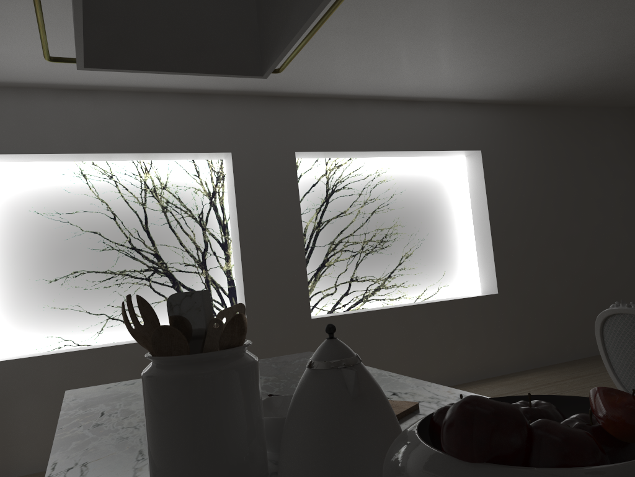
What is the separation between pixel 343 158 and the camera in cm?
478

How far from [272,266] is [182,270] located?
711mm

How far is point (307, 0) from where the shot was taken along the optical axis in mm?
993

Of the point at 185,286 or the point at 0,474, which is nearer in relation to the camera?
the point at 0,474

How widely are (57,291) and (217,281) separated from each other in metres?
1.12

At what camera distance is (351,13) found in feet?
9.59

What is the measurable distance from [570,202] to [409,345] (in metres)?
2.20

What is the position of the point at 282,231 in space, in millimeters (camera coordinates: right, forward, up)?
(-259, 4065, 53)

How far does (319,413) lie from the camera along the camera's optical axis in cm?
65

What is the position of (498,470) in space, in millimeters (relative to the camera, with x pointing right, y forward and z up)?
(127, 385, -162)

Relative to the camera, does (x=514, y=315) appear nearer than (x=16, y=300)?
No

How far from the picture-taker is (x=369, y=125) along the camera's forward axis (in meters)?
4.43

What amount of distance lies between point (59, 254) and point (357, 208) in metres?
2.38

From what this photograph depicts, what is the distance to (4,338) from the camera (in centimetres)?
367

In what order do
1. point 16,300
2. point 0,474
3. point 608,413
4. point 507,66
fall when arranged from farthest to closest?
1. point 507,66
2. point 16,300
3. point 0,474
4. point 608,413

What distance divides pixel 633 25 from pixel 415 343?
2.66 meters

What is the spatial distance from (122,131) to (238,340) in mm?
3256

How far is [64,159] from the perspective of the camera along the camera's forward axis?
12.1ft

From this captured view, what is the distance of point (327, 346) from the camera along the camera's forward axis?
70 cm

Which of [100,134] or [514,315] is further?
[514,315]

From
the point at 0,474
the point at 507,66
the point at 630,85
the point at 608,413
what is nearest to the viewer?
the point at 608,413

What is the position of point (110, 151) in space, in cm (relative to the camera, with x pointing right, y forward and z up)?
(-138, 365, 58)

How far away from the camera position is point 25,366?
335cm
